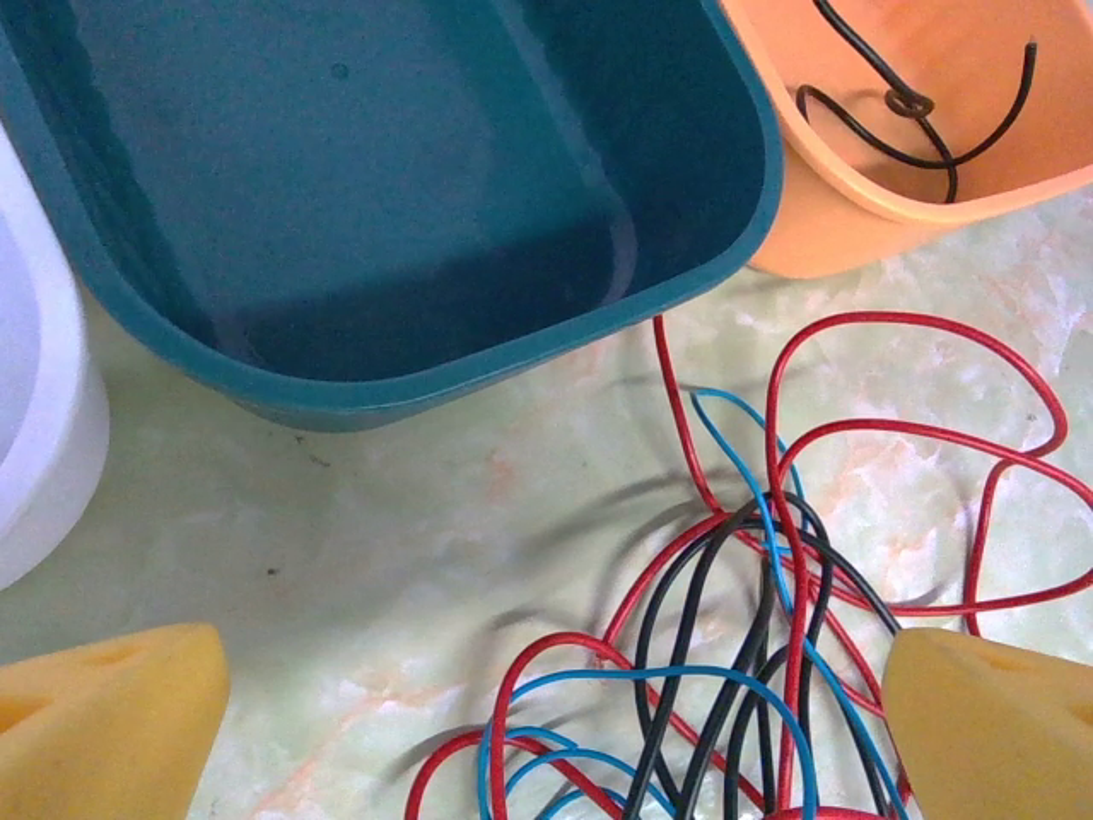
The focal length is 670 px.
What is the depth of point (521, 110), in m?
0.23
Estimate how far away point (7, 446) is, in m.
0.15
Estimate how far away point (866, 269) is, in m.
0.27
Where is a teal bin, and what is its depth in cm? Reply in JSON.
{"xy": [354, 209], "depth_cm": 19.9}
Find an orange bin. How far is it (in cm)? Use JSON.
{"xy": [856, 205], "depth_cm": 18.3}
